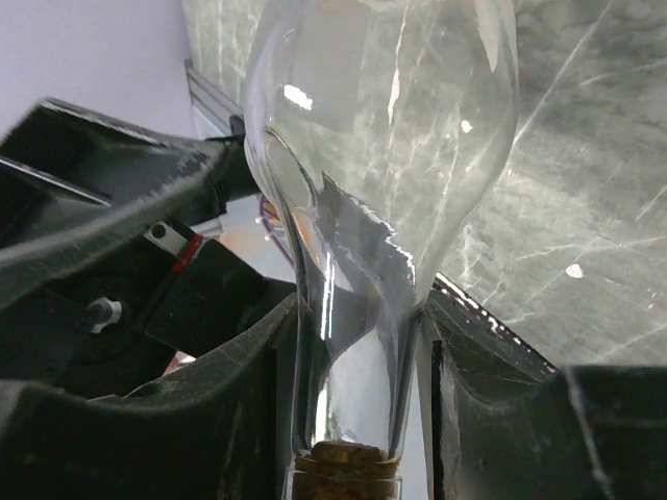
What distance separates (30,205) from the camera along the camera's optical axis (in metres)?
0.152

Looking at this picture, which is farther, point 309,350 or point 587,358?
point 587,358

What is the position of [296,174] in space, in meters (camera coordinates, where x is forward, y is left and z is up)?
(0.119, 0.009, 0.020)

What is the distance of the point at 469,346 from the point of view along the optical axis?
9.3cm

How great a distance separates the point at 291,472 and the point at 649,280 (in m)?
0.196

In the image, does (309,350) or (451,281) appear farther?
(451,281)

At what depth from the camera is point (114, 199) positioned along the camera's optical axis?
0.128m

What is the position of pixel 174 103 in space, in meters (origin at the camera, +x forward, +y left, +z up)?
(0.780, 0.262, 0.244)

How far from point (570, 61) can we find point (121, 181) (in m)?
0.204

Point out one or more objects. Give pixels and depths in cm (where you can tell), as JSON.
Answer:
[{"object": "clear glass bottle", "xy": [379, 135]}, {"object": "cork", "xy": [343, 464], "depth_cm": 11.2}]

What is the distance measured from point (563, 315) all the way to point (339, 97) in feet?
0.711

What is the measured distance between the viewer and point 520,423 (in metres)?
0.041

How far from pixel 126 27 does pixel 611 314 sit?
0.728m

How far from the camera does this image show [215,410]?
0.210 feet

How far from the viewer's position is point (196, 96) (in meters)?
0.760

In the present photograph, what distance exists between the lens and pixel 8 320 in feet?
0.524

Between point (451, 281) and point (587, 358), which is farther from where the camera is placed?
point (451, 281)

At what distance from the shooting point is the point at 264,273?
2.509 feet
